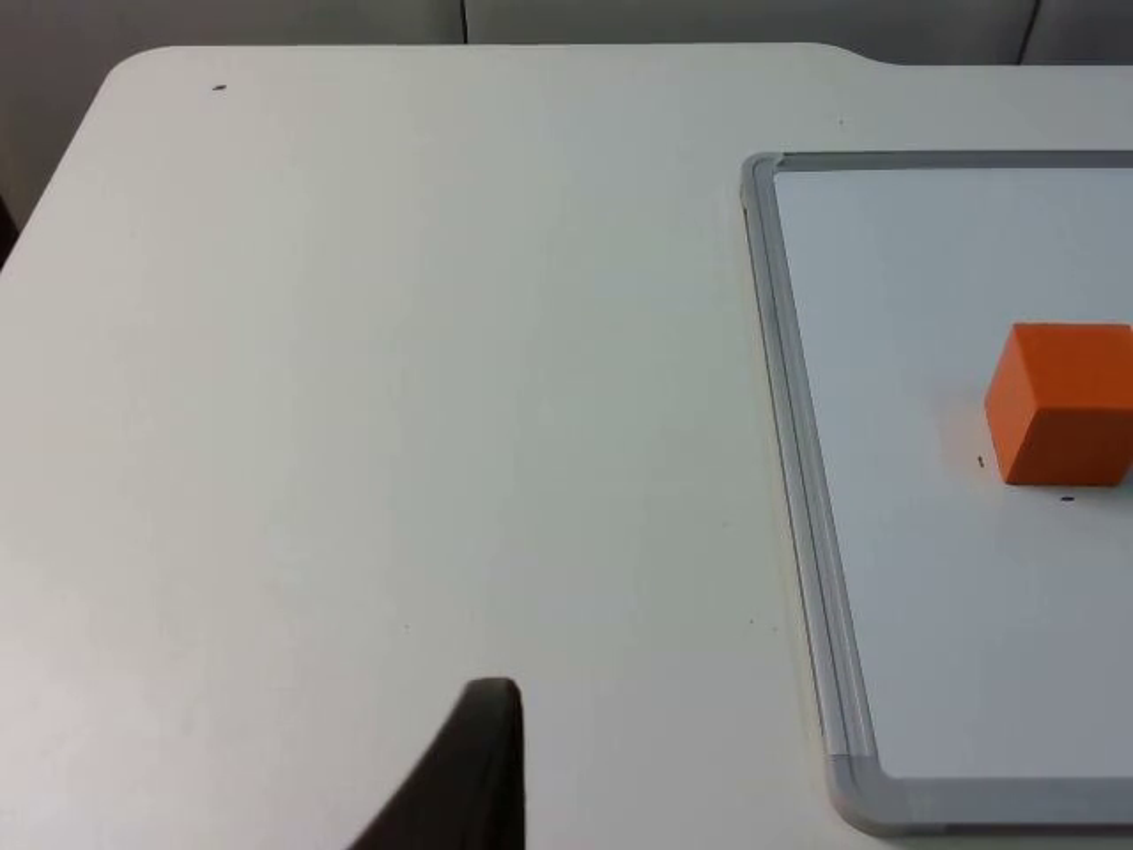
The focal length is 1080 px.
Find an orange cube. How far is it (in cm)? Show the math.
Location: (1063, 404)
Edge pixels: (1058, 323), (1058, 486)
Apparent size = 486 - 323 = 163 px
True size ≈ 7.0 cm
Depth = focal length × true size / apparent size = 1080 × 7.0 / 163 = 46.4 cm
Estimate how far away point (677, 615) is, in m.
0.445
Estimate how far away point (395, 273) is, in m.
0.587
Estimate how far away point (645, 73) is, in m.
0.718
